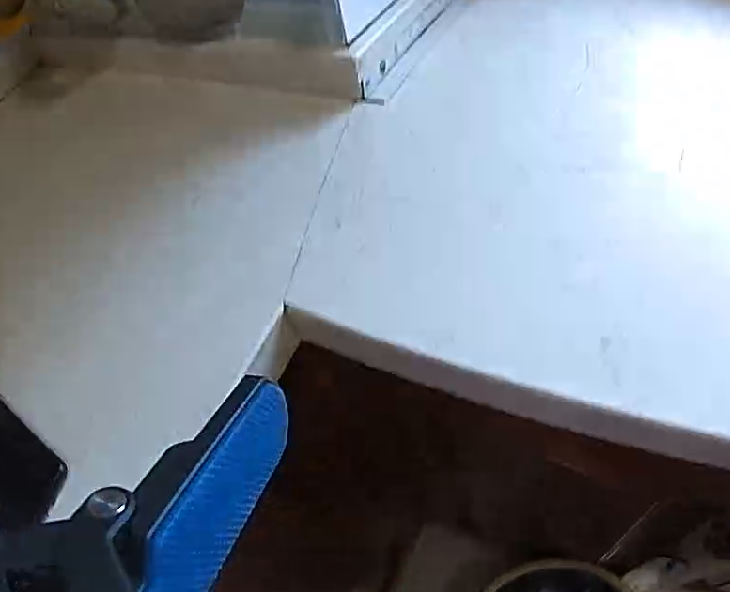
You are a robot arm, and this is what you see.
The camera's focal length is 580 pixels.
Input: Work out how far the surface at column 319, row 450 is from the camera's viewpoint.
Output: 494 millimeters
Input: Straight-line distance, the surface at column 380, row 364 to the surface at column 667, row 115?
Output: 274 millimeters
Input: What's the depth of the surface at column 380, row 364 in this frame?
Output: 338 millimeters
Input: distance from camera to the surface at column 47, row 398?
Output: 342 millimeters
